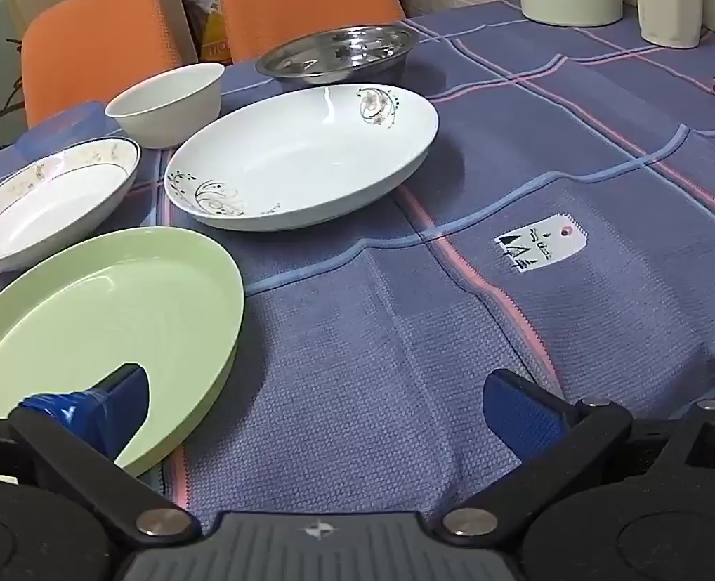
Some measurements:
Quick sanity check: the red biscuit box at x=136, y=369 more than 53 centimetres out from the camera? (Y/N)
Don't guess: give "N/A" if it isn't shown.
N/A

